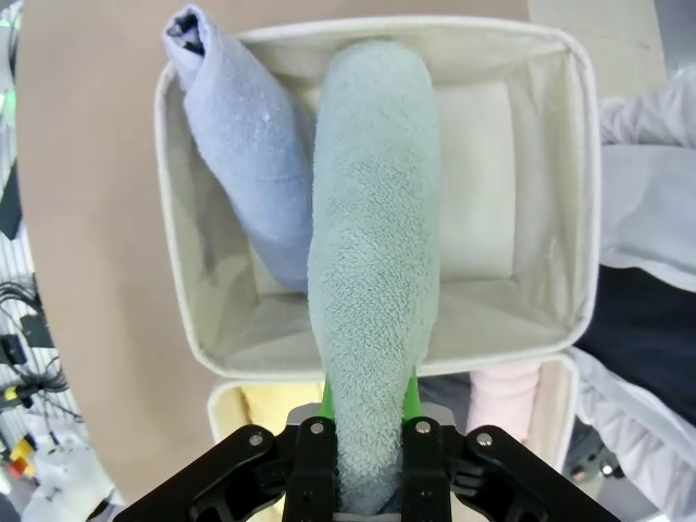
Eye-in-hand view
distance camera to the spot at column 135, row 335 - 16 in.
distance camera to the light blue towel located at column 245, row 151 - 8 in.
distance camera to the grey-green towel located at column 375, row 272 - 5 in.
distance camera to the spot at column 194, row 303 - 10 in.
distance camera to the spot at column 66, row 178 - 14 in.
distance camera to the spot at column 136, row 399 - 17 in.
